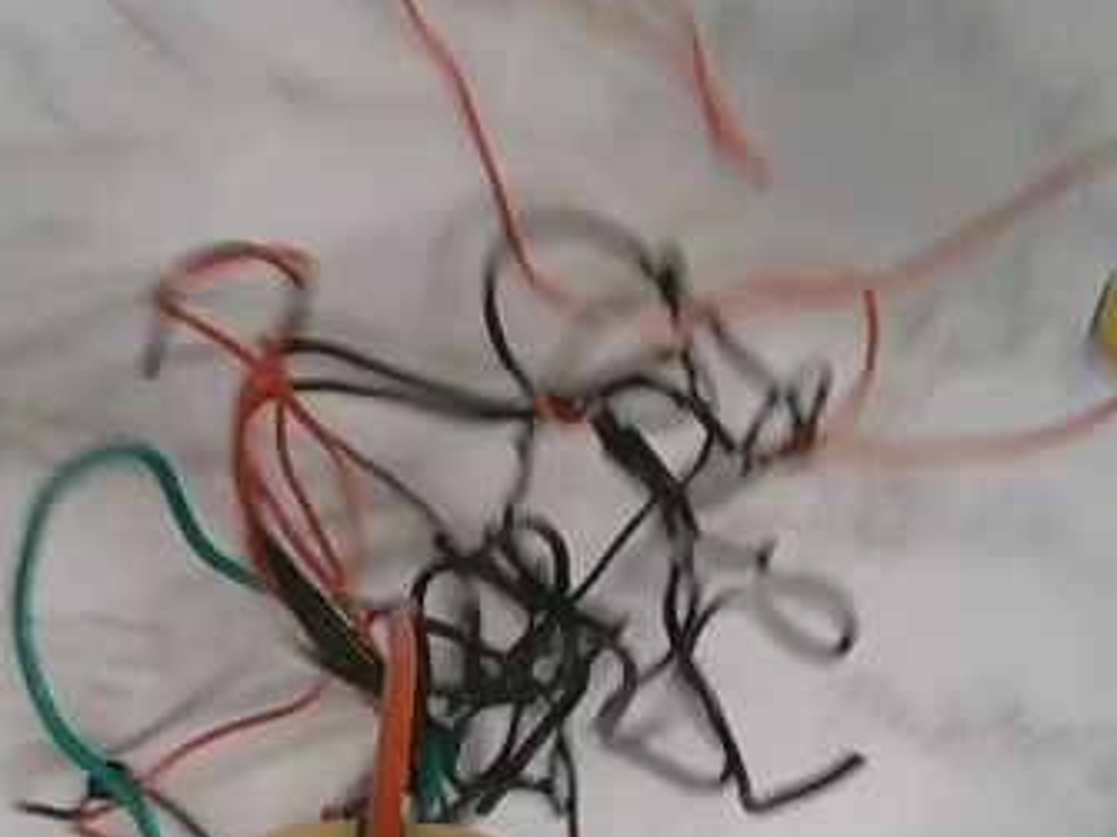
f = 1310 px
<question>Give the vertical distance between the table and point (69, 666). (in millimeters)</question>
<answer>Its height is 0 mm.</answer>
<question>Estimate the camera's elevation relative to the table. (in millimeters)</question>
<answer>The camera is at 233 mm.</answer>
